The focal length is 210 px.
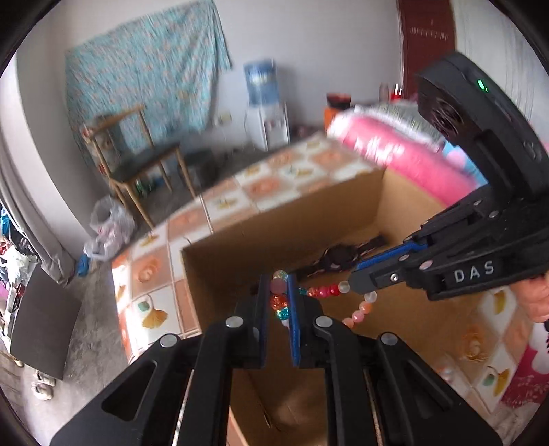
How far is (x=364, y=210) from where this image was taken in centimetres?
30.3

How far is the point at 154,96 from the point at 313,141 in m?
1.36

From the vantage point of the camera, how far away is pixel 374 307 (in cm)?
24.3

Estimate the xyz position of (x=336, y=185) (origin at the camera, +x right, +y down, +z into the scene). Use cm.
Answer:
(7.8, -5.9, 25.6)

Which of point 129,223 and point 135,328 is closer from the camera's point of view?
point 135,328

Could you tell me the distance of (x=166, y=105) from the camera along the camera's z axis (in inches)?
48.65

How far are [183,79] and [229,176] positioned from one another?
876mm

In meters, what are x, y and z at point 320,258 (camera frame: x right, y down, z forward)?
(0.068, 0.040, 0.303)

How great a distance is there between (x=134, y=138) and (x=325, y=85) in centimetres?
179.4

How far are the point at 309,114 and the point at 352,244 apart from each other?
1.92 m

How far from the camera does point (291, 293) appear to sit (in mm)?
102

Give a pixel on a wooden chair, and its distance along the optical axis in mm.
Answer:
(137, 165), 913 mm

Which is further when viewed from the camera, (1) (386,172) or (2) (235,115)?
(2) (235,115)

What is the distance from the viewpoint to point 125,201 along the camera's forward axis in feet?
3.73

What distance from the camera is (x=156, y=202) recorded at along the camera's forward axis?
1.34 m

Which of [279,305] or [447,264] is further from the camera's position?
[279,305]

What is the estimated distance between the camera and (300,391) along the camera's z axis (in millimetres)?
187

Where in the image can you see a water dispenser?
[264, 113]

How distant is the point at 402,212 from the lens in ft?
0.93
